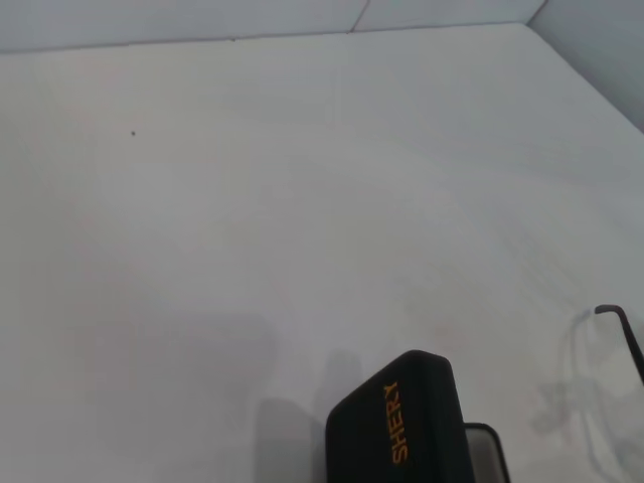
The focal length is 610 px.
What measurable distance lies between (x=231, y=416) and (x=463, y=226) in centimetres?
24.1

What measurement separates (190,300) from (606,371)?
0.285 meters

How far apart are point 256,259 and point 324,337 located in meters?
0.055

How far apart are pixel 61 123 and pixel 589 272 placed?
389 mm

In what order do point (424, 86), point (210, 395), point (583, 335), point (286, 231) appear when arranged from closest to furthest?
1. point (210, 395)
2. point (286, 231)
3. point (583, 335)
4. point (424, 86)

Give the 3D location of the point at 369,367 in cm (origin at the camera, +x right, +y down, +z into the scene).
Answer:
(2.8, 6.4, 31.5)

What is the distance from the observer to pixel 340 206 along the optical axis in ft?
1.267

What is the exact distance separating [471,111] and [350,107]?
150 millimetres

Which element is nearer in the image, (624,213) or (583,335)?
(583,335)

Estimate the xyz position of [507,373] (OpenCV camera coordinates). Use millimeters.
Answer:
(113, 76, 362)

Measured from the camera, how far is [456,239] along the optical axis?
423 millimetres

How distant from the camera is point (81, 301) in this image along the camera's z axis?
10.37 inches

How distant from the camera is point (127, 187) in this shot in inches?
12.36

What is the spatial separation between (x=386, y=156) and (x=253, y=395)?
23.4cm

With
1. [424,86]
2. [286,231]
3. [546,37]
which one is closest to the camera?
[286,231]

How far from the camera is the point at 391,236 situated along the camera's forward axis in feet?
1.287

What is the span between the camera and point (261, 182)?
365mm

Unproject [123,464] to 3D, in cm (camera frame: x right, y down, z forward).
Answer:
(-7.2, 8.2, 23.1)

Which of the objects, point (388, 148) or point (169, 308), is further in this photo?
point (388, 148)

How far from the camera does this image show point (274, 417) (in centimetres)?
27.2

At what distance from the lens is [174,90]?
38.1cm

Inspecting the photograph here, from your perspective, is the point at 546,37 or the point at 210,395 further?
the point at 546,37

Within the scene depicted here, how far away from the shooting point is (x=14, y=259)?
261 mm
